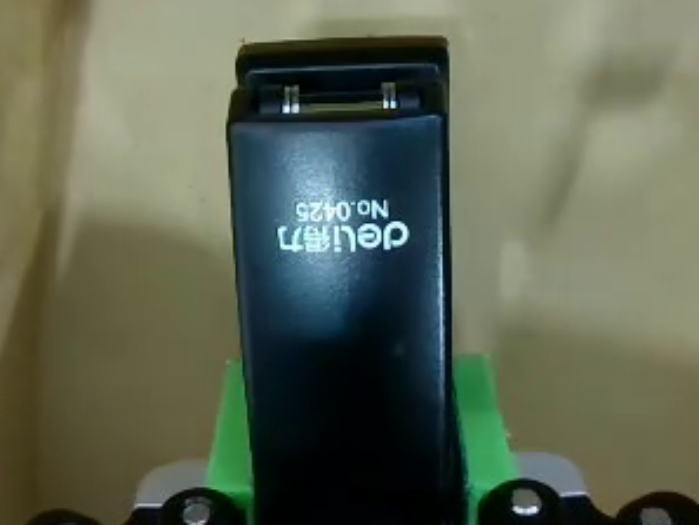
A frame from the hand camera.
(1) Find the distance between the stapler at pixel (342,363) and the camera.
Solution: approx. 11.8 centimeters
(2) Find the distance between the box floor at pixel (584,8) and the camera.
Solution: approx. 16.0 centimeters
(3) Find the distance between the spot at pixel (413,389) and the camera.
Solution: approx. 12.0 centimeters
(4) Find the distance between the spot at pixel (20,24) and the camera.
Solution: approx. 14.6 centimeters
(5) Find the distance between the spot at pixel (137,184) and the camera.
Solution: approx. 18.9 centimeters
